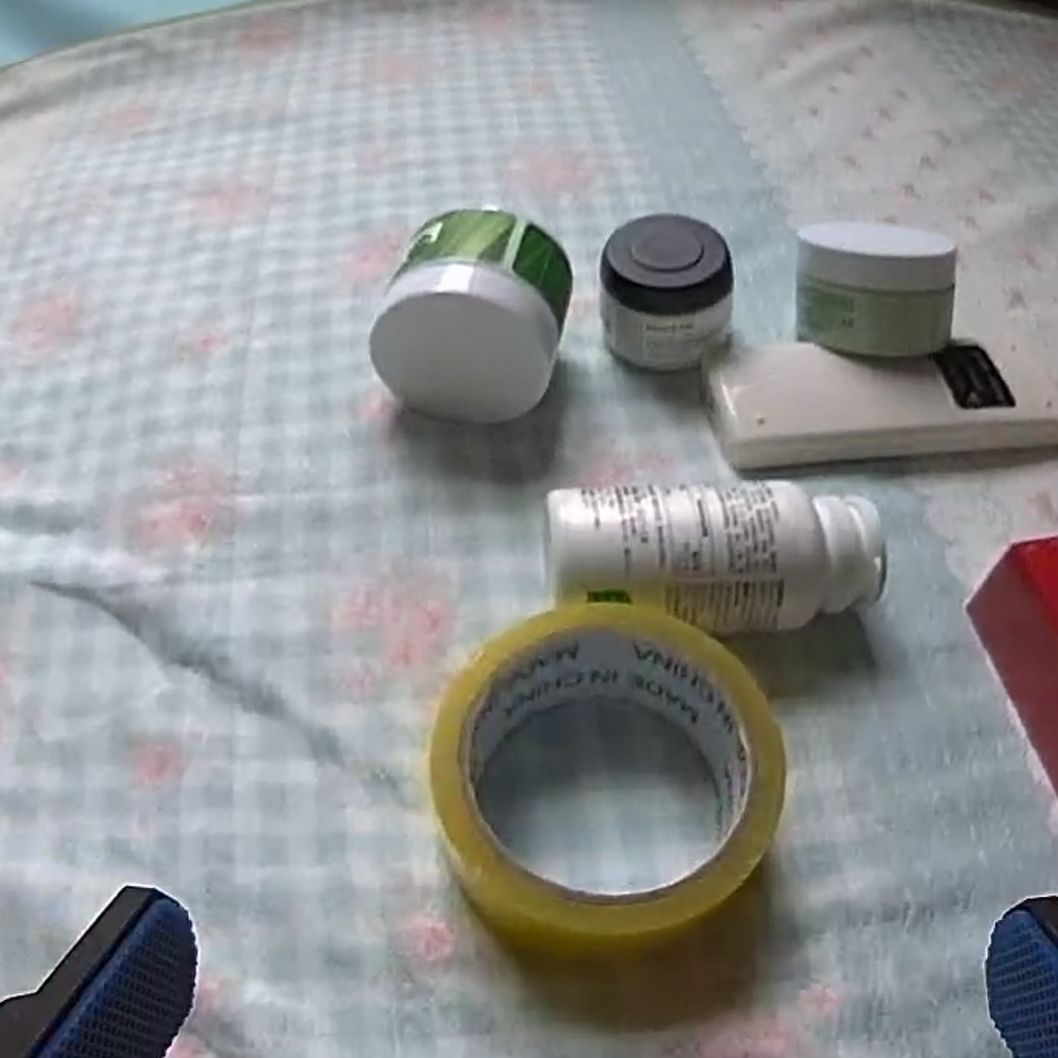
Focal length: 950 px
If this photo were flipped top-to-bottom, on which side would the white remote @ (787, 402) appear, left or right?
right
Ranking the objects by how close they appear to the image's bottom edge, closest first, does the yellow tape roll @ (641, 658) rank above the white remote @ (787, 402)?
yes
